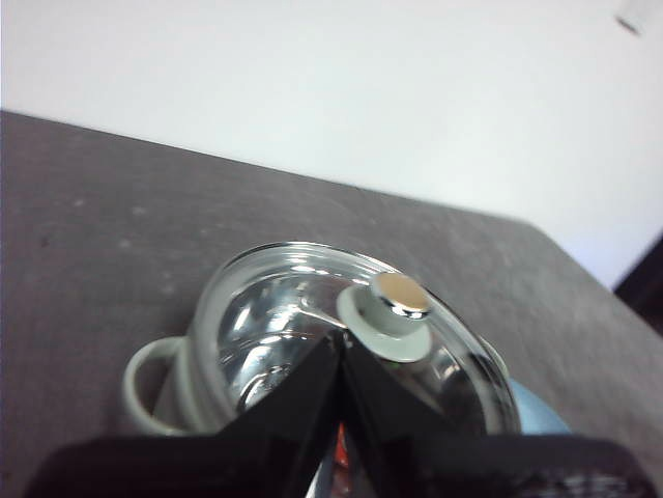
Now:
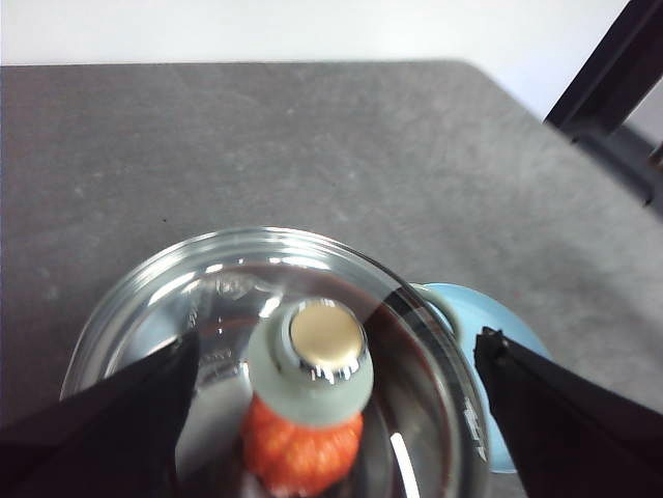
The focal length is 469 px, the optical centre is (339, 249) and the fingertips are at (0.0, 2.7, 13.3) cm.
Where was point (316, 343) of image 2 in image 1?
[394, 294]
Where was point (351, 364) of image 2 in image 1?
[416, 312]
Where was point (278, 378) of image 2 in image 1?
[361, 319]
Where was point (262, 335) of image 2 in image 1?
[349, 293]
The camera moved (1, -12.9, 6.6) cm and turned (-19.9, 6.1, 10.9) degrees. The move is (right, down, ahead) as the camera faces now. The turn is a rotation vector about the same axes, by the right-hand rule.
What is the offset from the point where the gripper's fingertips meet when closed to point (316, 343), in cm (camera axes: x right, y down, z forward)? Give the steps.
Same point in image 1: (394, 294)
Lens distortion: small
Corrected for the turn = (394, 294) rotated by (19.9, -6.1, -10.9) degrees = (336, 123)
Shift in y = 123 - 343 = -220 px
Pixels from centre = 123 - 249 = -126 px
Depth = (focal length * move down - pixels from centre * move ahead) / shift = (469 * (-12.9) - (-126) * 6.6) / (-220) = (-6050.1 - (-831.6)) / (-220) = -5218.5 / (-220) = 23.7 cm
Right of the camera = (x - centre x) * depth / focal length = (316 - 339) * 23.7 / 469 = -1.2 cm
Down from the camera = (y - centre y) * depth / focal length = (343 - 249) * 23.7 / 469 = 4.8 cm
Offset = (right, down, depth) - fingertips = (-1.2, 4.8, 23.7) - (0.0, 2.7, 13.3) = (-1.2, 2.1, 10.4) cm
If I closed now, would that point be between the fingertips? no
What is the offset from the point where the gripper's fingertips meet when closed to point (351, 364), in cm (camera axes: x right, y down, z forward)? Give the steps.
Same point in image 1: (416, 312)
Lens distortion: small
Corrected for the turn = (416, 312) rotated by (19.9, -6.1, -10.9) degrees = (361, 137)
Shift in y = 137 - 364 = -227 px
Pixels from centre = 137 - 249 = -112 px
Depth = (focal length * move down - pixels from centre * move ahead) / shift = (469 * (-12.9) - (-112) * 6.6) / (-227) = (-6050.1 - (-739.2)) / (-227) = -5310.9 / (-227) = 23.4 cm
Right of the camera = (x - centre x) * depth / focal length = (351 - 339) * 23.4 / 469 = 0.6 cm
Down from the camera = (y - centre y) * depth / focal length = (364 - 249) * 23.4 / 469 = 5.7 cm
Offset = (right, down, depth) - fingertips = (0.6, 5.7, 23.4) - (0.0, 2.7, 13.3) = (0.6, 3.0, 10.1) cm
If I closed now, would that point be between the fingertips? no
